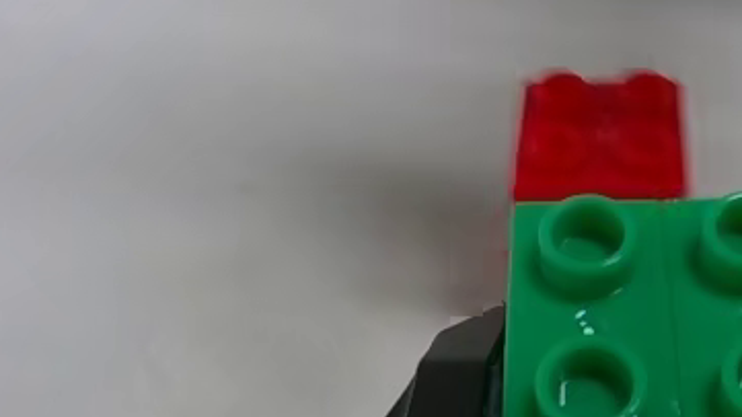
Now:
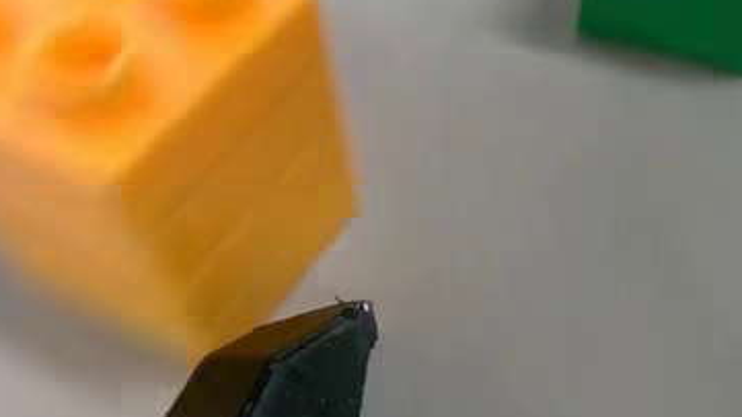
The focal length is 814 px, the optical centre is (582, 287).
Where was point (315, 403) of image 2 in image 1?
on the gripper
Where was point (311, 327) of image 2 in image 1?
on the gripper
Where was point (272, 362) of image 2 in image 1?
on the gripper
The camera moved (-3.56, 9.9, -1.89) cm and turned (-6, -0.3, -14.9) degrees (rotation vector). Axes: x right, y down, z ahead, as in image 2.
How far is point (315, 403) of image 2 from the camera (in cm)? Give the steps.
Match in image 1: it moves with the camera, so can't triangulate
Depth by eye: about 8.0 cm
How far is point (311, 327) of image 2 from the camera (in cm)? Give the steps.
Match in image 1: it moves with the camera, so can't triangulate
Depth by eye: about 8.5 cm
